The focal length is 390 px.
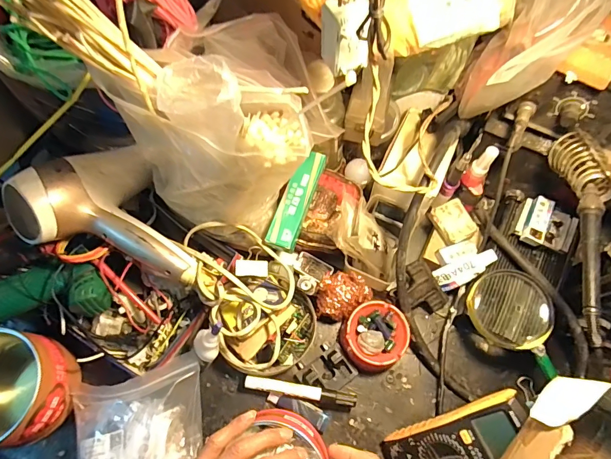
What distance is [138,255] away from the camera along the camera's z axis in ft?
1.463

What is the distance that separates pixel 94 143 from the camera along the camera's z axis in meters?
0.589

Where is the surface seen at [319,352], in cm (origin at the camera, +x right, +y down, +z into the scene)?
(1.8, 16.5, 51.8)

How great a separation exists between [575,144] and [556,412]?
27.9cm

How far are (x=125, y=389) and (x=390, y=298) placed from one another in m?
0.352

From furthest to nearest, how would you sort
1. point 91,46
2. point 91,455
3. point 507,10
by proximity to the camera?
point 91,455 > point 507,10 > point 91,46

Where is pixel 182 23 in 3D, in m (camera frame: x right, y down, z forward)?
(-0.123, -0.205, 0.387)

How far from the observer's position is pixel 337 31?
1.048 ft

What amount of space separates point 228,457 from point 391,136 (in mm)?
435

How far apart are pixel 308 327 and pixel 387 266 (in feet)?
0.453

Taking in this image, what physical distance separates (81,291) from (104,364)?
134mm

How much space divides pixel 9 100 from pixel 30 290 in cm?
33.1

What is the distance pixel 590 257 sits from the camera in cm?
36.1

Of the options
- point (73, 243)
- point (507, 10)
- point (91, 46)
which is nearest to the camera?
point (91, 46)

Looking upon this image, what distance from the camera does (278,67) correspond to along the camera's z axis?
1.518 ft

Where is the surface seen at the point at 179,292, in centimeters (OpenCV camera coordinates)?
(-16.3, 8.2, 50.1)

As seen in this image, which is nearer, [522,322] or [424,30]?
[424,30]

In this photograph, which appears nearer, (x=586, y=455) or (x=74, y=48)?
(x=74, y=48)

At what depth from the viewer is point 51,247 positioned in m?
0.465

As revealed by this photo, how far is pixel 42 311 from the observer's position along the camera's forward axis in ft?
1.590

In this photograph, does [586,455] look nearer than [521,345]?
Yes

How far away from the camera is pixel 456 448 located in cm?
41.3

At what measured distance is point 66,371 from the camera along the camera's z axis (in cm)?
47.6
